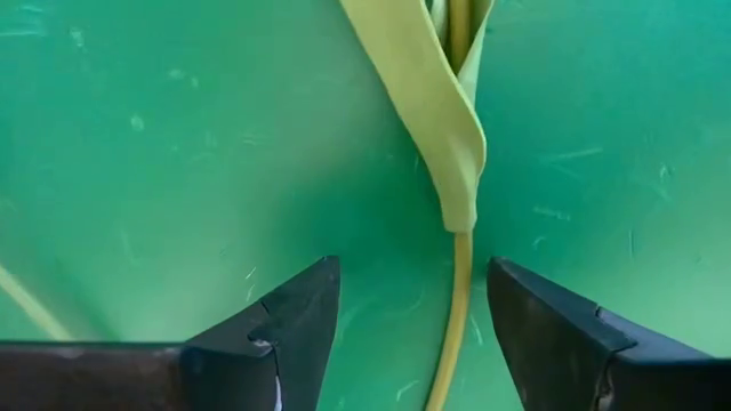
- Quick check: how far is the leaf @ (443, 126) from the surface at (298, 265) in cm? No need to be exact.
- 6 cm
- If I'm looking through this camera, how far away is the surface at (176, 240) in cm? No need to be exact.
- 12 cm
- Which is further off, the leaf @ (443, 126) or the surface at (376, 375)?
- the surface at (376, 375)
- What's the distance from my viewpoint to the surface at (601, 176) in cm? No need to be exact.
- 11 cm
- depth of the surface at (483, 292)
(Unit: cm) No need to be exact.
- 12 cm
